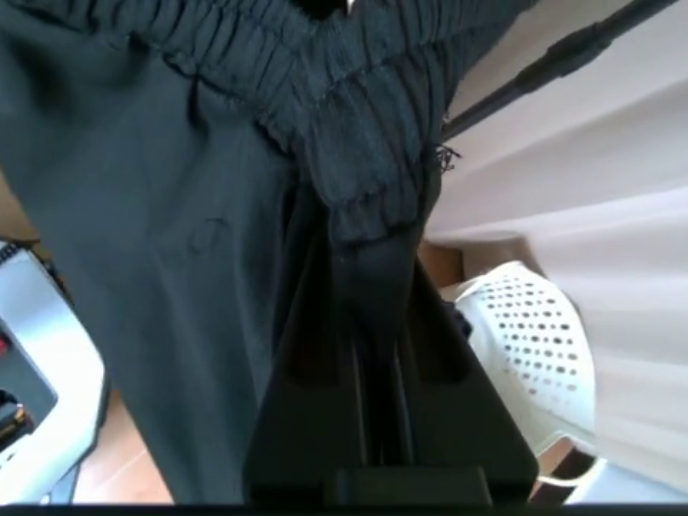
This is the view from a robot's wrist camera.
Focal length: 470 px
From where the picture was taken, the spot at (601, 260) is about 854 mm away.
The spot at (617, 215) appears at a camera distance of 746 mm.
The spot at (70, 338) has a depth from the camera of 755 mm.
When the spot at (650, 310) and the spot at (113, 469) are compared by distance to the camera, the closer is the spot at (650, 310).
